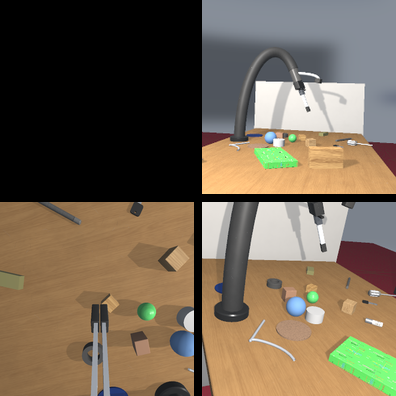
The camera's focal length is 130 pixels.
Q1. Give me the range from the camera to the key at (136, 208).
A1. 259 mm

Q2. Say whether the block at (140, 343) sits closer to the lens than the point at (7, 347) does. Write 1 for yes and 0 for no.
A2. 1

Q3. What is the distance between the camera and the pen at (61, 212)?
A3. 261 mm

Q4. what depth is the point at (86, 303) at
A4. 307 mm

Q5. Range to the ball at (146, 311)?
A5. 267 mm

